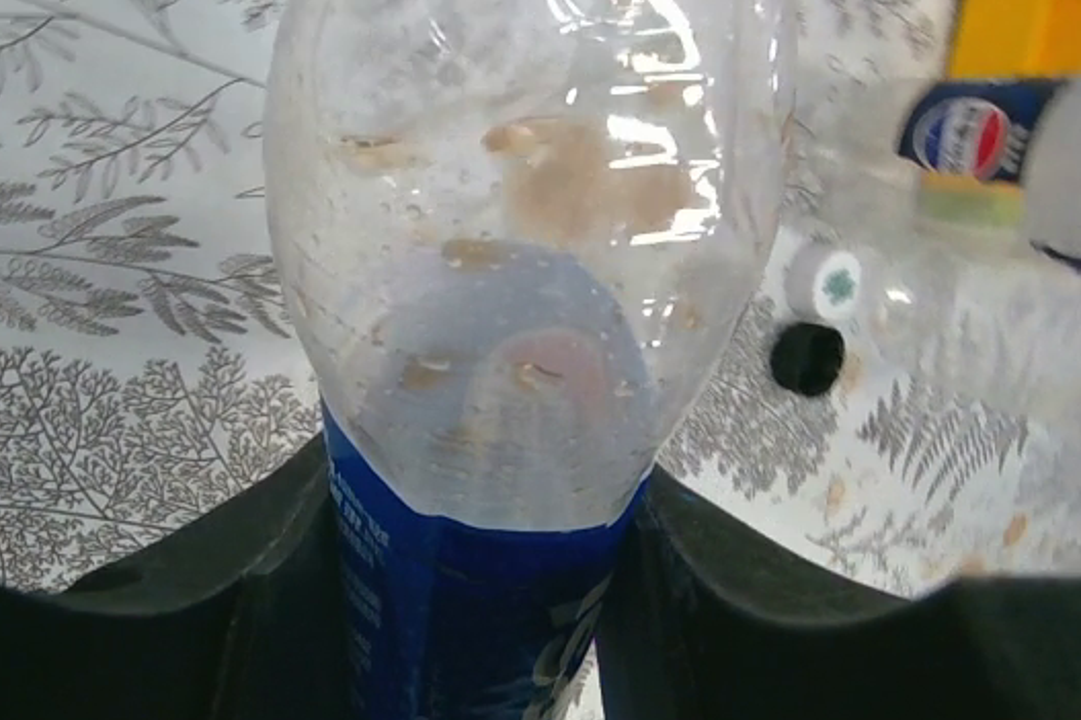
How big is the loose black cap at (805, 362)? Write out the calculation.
Actual size: about 3.0 cm
Opposite edges: (799, 395), (813, 325)
Size in the image = sqrt((813 - 799)^2 + (395 - 325)^2) = 71 px
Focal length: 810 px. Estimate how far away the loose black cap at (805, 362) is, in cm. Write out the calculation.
Depth = focal length * actual size / size in the image = 810 * 3.0 / 71 = 34.2 cm
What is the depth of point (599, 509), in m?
0.09
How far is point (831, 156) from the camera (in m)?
0.31
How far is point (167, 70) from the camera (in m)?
0.19
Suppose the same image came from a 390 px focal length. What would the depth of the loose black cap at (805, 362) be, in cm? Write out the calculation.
Depth = focal length * actual size / size in the image = 390 * 3.0 / 71 = 16.5 cm
